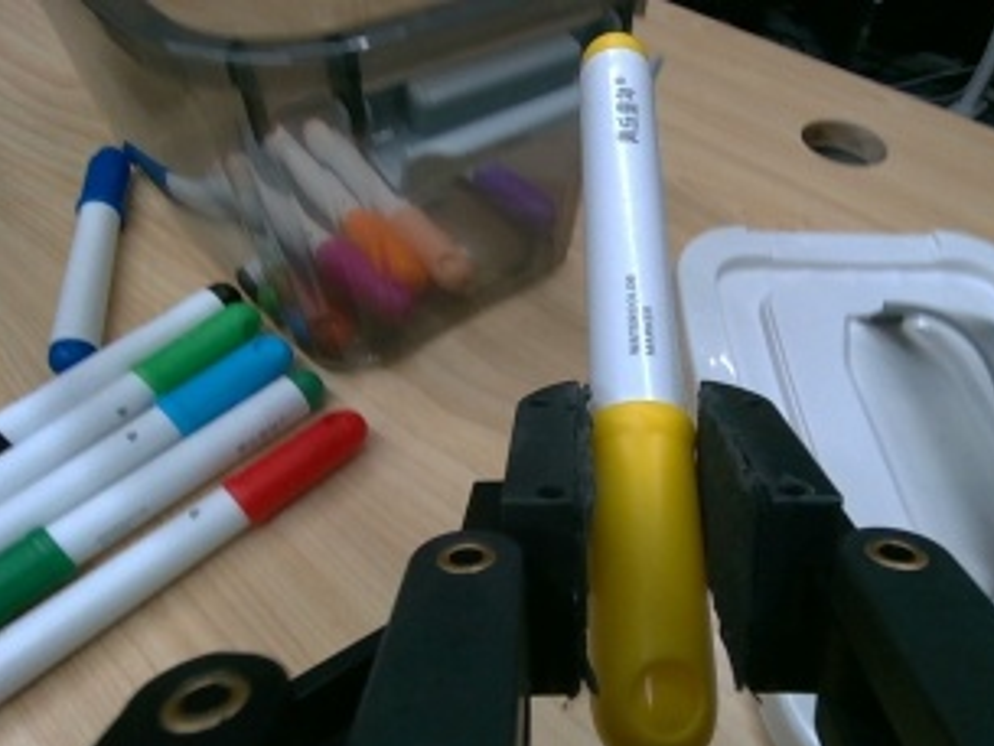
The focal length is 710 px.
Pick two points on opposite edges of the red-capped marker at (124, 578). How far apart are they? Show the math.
Physical size ≈ 1.5 cm
Edges: (111, 559), (140, 602)
Size in the image = √((140 − 111)² + (602 − 559)²) = 52 px
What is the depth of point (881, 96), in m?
0.442
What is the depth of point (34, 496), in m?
0.206
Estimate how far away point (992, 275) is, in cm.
31.8
